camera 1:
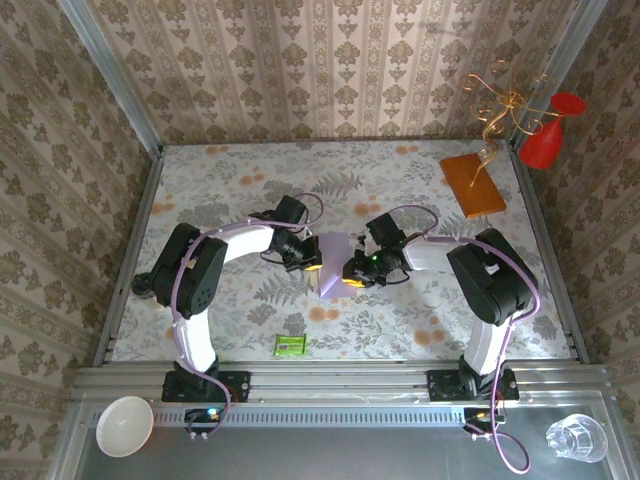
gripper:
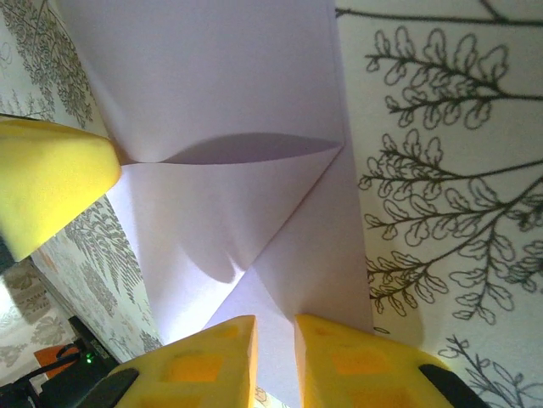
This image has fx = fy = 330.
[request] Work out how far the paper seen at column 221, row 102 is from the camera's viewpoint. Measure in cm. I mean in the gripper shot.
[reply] 7.5cm
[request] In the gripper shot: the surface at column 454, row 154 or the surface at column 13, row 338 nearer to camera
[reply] the surface at column 454, row 154
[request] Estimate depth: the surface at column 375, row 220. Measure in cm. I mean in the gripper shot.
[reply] 6.2cm
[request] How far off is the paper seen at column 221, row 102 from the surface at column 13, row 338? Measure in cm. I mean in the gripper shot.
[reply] 77.0cm
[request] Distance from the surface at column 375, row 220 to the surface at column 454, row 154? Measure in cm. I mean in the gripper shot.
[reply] 1.9cm
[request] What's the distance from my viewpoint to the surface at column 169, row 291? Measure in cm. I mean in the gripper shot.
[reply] 14.3cm
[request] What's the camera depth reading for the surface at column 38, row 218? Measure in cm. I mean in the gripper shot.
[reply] 9.0cm
